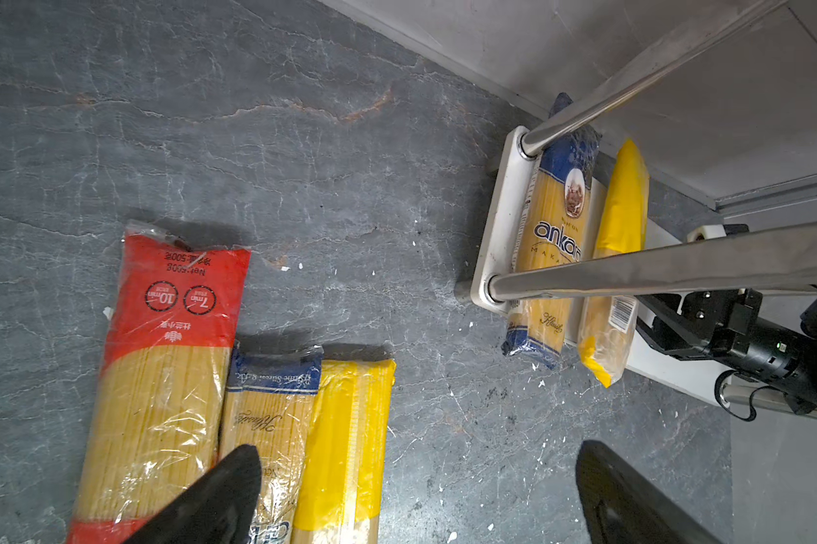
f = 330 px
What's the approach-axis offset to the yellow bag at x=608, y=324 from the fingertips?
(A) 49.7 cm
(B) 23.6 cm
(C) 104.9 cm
(B) 23.6 cm
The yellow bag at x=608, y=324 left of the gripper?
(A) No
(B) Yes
(A) No
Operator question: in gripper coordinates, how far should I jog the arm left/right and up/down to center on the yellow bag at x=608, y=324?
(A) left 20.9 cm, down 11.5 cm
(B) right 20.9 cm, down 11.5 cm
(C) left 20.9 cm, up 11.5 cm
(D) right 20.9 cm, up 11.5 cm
(B) right 20.9 cm, down 11.5 cm
